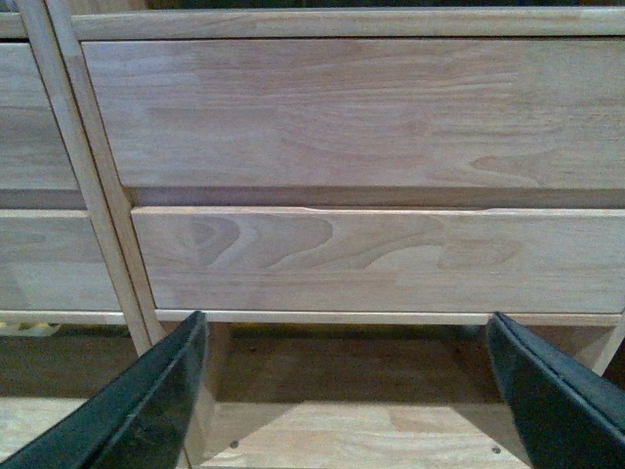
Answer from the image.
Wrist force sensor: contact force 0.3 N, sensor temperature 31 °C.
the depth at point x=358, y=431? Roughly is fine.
about 68cm
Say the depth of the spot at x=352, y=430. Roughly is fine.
about 69cm
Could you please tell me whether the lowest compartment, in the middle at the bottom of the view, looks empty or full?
It looks empty.
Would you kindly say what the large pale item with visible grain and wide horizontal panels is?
It is a piece of wooden furniture, such as a shelving unit or cabinet.
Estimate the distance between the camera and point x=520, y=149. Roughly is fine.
about 35cm
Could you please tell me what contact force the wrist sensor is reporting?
0.3 N
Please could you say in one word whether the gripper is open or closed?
Open
